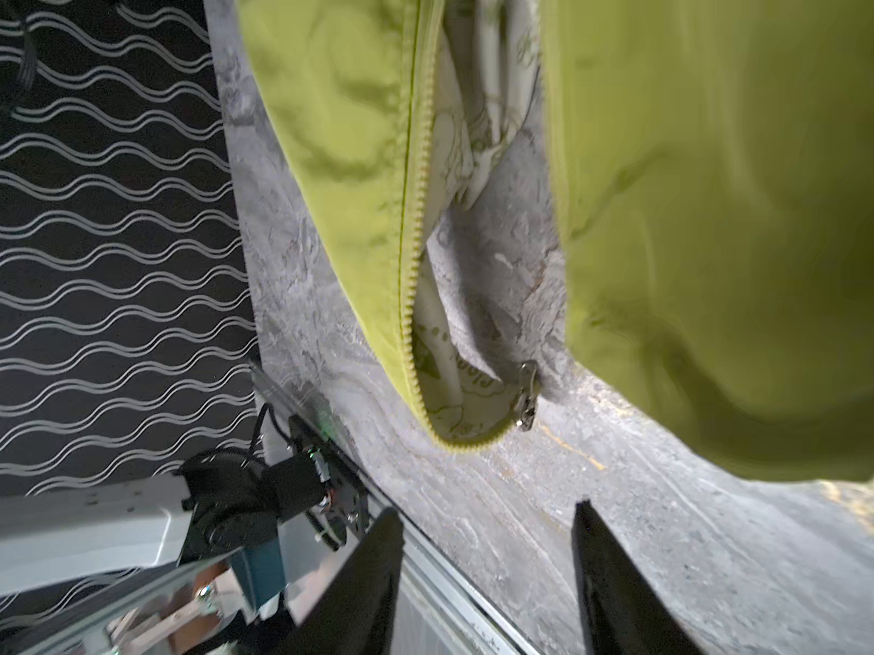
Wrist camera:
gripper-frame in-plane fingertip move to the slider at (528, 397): right 0.024 m, then down 0.037 m
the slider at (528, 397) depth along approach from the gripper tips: 0.098 m
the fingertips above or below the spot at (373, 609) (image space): above
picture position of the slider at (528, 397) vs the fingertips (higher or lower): higher
